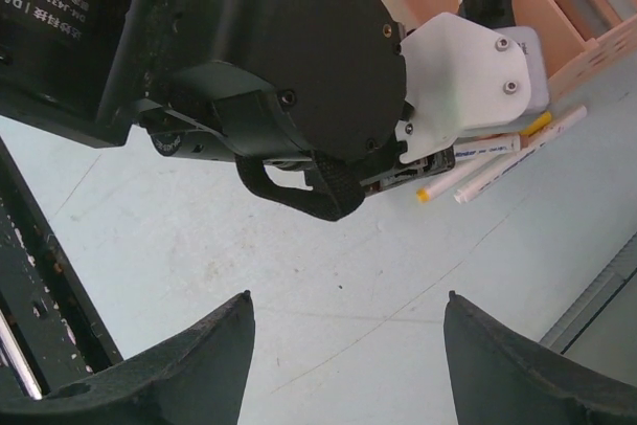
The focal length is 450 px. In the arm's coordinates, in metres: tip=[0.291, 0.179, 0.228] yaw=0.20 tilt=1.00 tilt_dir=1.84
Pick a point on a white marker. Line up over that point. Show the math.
White marker: pixel (471, 191)
Where the gripper would land: (376, 301)
Gap right in the image ≈ 0.076 m
Gap up in the image ≈ 0.087 m
Image right, in the arm's axes = (cos(yaw), sin(yaw)) = (cos(0.20), sin(0.20)) = (0.980, 0.199)
Image up, in the arm's axes = (-sin(yaw), cos(yaw)) = (-0.199, 0.980)
Move = gap right · image right + gap up · image up = 0.076 · (0.980, 0.199) + 0.087 · (-0.199, 0.980) = (0.057, 0.100) m
Target = tip + move = (0.291, 0.179) + (0.057, 0.100) = (0.348, 0.279) m
Length of the move = √(0.057² + 0.100²) = 0.115 m
Already lined up (within 0.02 m)? 0.115 ≥ 0.02, so no
